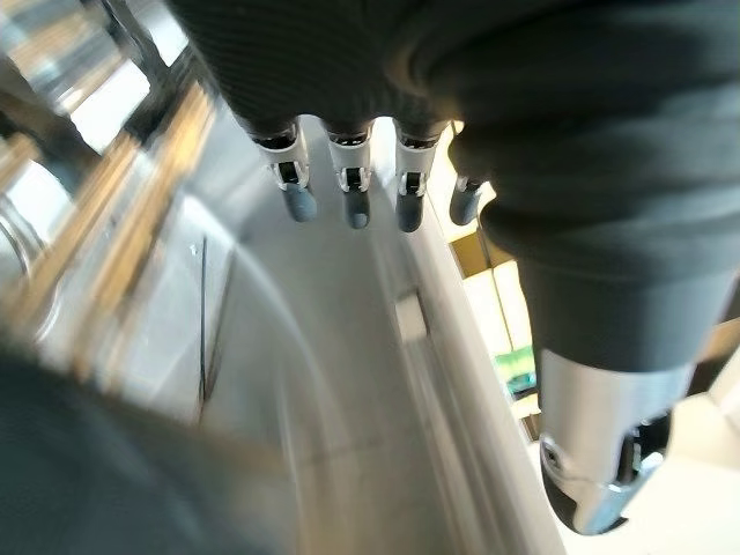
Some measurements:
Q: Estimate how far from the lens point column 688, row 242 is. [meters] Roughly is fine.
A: 0.04 m
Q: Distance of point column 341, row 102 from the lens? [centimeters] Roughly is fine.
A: 9 cm
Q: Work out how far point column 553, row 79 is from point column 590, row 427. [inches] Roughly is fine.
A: 2 in
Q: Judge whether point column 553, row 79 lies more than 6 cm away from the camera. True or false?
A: false
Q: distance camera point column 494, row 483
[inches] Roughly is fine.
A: 8 in
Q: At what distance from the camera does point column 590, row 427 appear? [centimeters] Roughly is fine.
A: 7 cm
